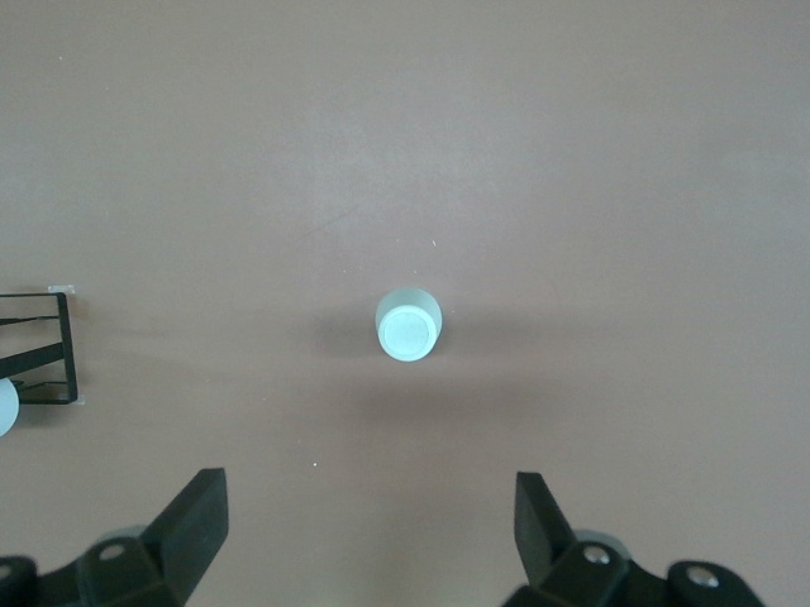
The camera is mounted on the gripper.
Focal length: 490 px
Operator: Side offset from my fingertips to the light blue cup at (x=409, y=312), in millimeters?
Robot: 15 millimeters to the right.
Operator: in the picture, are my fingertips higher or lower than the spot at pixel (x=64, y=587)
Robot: Higher.
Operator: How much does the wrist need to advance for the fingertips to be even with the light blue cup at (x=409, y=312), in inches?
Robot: 12.2 inches.
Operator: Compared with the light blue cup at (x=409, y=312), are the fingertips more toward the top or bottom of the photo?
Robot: Bottom.
